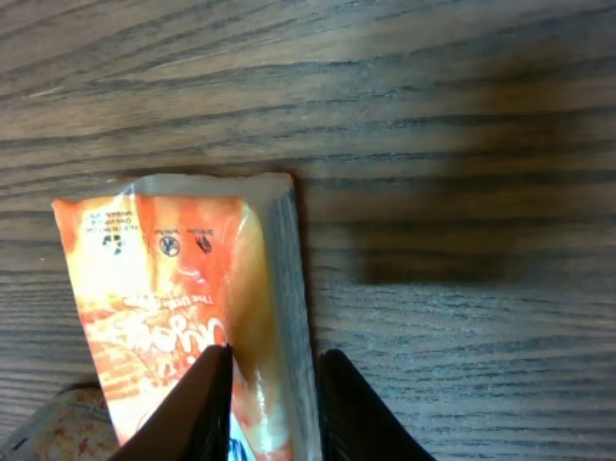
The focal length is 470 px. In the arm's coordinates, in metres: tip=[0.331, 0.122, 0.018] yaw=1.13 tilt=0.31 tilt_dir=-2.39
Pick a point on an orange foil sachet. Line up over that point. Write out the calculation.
Orange foil sachet: at (168, 302)
Spot straight below the gripper: (284, 358)
Offset right in the picture ≈ -0.027 m
Offset up in the picture ≈ 0.008 m
Picture right, in the arm's axes = (cos(yaw), sin(yaw)) = (cos(1.13), sin(1.13)) = (0.427, 0.904)
Picture up, in the arm's axes = (-sin(yaw), cos(yaw)) = (-0.904, 0.427)
Move = offset right × picture right + offset up × picture up = -0.027 × (0.427, 0.904) + 0.008 × (-0.904, 0.427) = (-0.019, -0.021) m
Goal = tip + move = (0.331, 0.122) + (-0.019, -0.021) = (0.312, 0.101) m
Distance to move = √((-0.019)² + (-0.021)²) = 0.028 m
Lined up before moving (within 0.02 m)? 0.028 ≥ 0.02, so no
